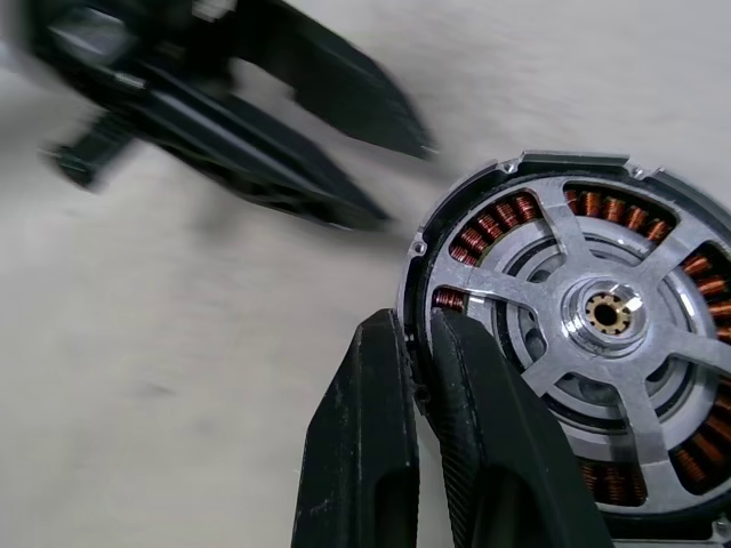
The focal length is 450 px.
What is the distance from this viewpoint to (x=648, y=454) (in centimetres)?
8.8

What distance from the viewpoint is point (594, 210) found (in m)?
0.112

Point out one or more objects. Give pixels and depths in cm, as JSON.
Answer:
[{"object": "motor housing", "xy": [570, 343], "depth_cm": 9.6}, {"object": "spoked rotor", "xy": [623, 330], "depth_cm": 9.6}]

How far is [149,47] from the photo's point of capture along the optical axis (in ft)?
0.393

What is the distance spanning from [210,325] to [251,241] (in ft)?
0.103

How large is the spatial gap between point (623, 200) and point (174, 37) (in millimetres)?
127

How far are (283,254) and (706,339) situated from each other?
0.114 metres

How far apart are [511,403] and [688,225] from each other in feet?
0.229

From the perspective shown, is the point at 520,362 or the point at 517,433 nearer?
the point at 517,433

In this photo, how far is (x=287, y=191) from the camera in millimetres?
126

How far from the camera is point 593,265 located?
0.101m

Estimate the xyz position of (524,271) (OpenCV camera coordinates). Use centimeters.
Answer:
(3.8, -0.1, 10.5)

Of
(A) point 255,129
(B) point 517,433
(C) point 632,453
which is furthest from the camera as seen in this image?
(A) point 255,129

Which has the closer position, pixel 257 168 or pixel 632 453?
pixel 632 453

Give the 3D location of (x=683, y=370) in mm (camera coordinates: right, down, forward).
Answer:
(68, 20, 95)

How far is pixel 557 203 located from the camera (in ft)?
0.356

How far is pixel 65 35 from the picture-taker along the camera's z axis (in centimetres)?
11.5

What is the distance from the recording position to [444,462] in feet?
0.243
